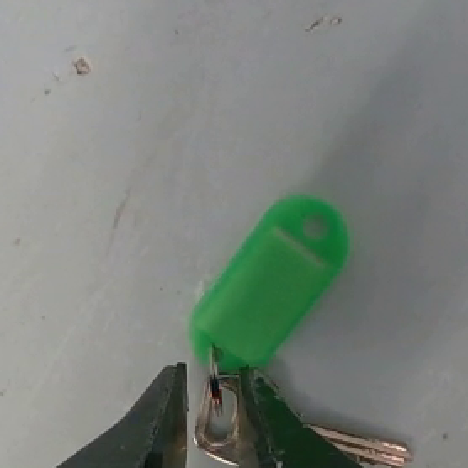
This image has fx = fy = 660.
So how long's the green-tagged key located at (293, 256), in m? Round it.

I make the green-tagged key located at (293, 256) about 0.05 meters.

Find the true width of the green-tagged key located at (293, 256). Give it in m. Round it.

Around 0.02 meters, I'd say.

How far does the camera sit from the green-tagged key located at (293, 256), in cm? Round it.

The camera is 16 centimeters from the green-tagged key located at (293, 256).

